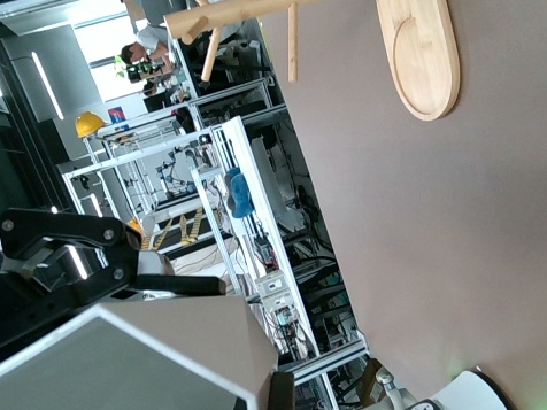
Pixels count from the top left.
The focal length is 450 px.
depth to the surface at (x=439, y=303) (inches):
30
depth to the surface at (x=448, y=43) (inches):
20
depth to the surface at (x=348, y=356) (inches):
54
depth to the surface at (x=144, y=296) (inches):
9
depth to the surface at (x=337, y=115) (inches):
37
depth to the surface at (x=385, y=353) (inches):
46
